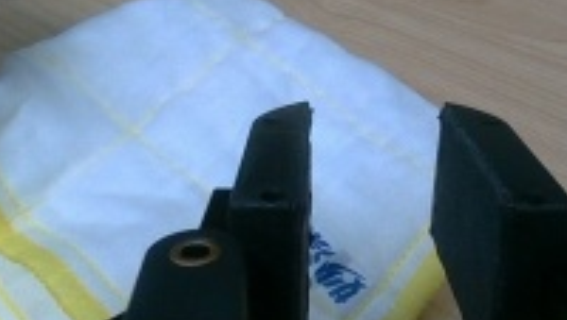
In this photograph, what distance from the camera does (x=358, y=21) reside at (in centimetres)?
24.9

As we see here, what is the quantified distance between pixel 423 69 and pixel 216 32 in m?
0.080

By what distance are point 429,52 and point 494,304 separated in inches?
6.75

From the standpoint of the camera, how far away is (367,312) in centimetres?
14.5

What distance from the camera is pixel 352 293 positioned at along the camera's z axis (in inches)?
5.80

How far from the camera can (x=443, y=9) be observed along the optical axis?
25.1cm

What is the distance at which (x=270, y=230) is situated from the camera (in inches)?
2.85

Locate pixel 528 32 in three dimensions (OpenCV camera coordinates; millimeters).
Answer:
(98, -51, 239)

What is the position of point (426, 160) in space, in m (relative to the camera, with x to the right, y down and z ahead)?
(0.039, 0.000, 0.167)

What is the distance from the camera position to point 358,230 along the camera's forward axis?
15.5 centimetres

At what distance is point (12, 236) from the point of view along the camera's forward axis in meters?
0.165

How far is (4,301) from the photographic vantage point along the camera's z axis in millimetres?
154

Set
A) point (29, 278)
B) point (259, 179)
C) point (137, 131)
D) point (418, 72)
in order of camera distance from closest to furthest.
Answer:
point (259, 179), point (29, 278), point (137, 131), point (418, 72)

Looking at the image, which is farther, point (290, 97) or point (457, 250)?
point (290, 97)

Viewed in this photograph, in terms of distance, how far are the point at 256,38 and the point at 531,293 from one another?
14.1cm

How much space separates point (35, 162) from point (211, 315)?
131mm

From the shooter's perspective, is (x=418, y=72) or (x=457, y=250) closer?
(x=457, y=250)

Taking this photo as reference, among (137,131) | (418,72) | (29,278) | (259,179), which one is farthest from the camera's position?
(418,72)

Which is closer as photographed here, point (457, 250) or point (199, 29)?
point (457, 250)

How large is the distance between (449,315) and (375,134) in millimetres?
53

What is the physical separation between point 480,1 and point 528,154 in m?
0.191

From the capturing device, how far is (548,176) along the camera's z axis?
7.6 centimetres

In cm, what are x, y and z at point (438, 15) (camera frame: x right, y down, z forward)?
(6.4, -6.0, 24.8)
